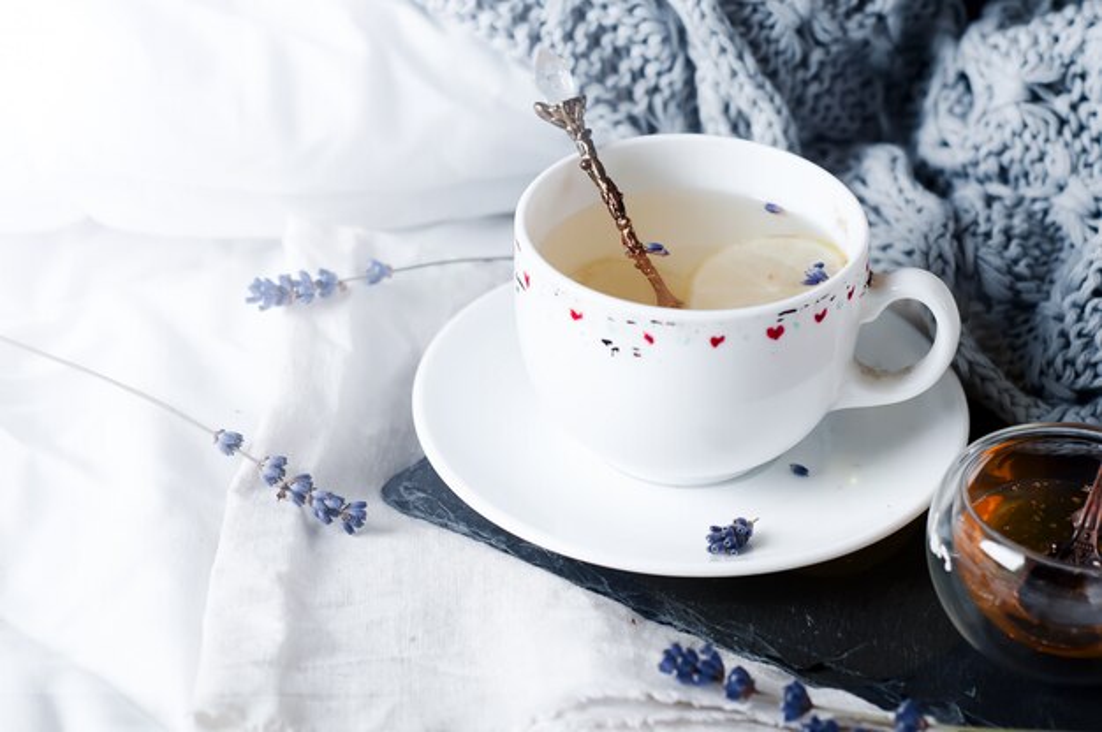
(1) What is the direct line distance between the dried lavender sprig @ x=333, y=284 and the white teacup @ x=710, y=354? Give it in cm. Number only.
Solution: 14.8
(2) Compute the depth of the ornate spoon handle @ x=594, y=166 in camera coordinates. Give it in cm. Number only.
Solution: 59.0
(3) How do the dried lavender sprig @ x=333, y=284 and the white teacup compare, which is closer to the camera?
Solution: white teacup
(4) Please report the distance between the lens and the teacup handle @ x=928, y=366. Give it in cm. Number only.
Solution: 58.4
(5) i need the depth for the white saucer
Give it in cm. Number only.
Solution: 57.6
